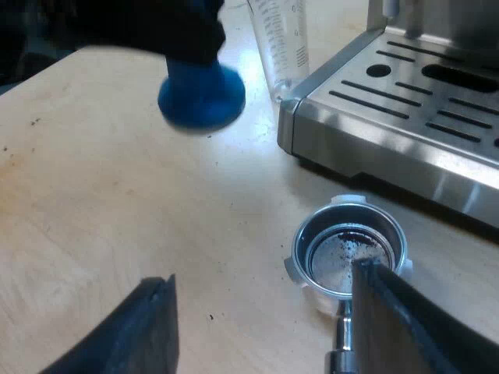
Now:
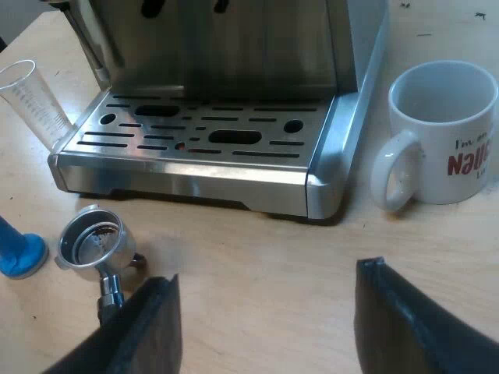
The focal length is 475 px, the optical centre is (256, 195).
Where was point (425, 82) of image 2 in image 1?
out of view
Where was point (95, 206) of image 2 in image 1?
[362, 198]
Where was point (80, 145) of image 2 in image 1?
[332, 96]
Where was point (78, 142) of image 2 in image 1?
[329, 92]
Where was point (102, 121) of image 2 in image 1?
[369, 72]
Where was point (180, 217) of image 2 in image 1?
[453, 250]
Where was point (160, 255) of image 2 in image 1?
hidden
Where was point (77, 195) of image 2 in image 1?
[295, 160]
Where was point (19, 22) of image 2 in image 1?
out of view
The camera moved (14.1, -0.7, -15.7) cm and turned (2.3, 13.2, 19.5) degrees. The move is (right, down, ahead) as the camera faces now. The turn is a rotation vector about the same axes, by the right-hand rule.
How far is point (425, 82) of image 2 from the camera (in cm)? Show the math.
Match in image 1: out of view, so can't triangulate
Depth ≈ 41.1 cm
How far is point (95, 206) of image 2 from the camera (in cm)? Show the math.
Match in image 1: (362, 198)
Lens distortion: small
With the camera's turn undone = (362, 198) rotated by (-2.3, -13.2, -19.5) degrees = (251, 200)
Disparity in x = 251 - 95 = 156 px
Pixels from centre = 251 - 256 = -5 px
Depth = (focal length × move right - pixels from centre × move ahead) / disparity = (475 × 14.1 - (-5) × (-15.7)) / 156 = (6697.5 - 78.5) / 156 = 6619 / 156 = 42.4 cm
